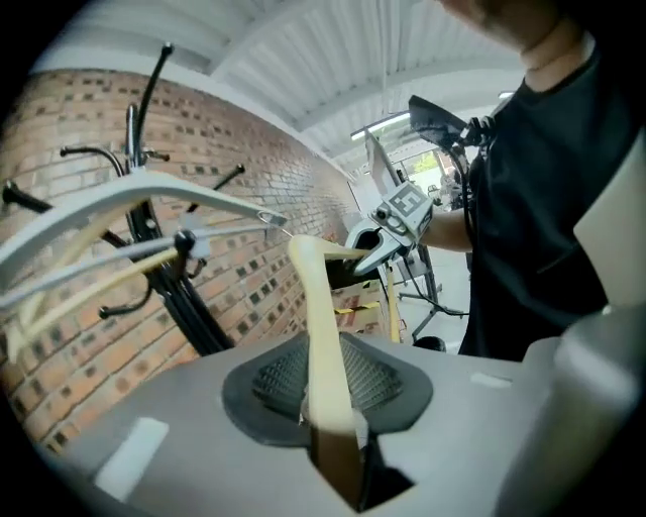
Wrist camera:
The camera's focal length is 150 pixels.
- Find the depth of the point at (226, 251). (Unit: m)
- Its depth is about 0.551 m.
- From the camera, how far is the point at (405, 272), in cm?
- I'd say 132.3 cm.
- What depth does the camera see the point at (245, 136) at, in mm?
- I'd estimate 807 mm.
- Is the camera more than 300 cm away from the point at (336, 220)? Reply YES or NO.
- NO
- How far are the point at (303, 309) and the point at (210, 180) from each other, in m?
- Approximately 0.819 m.
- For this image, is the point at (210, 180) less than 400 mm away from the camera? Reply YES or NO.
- NO
